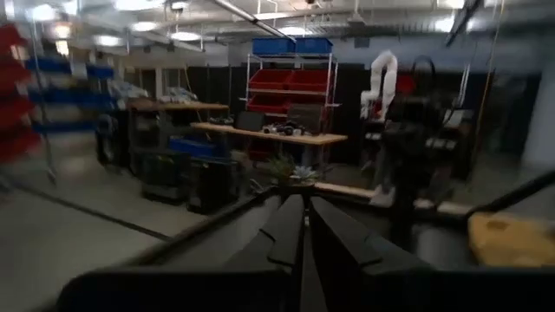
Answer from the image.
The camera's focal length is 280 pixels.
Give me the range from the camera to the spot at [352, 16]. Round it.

12 feet.

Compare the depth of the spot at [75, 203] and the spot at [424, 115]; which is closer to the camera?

The spot at [424, 115].

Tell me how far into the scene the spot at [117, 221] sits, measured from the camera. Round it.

8 feet.

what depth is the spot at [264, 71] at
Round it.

12 feet.

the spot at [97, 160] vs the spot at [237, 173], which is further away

The spot at [97, 160].

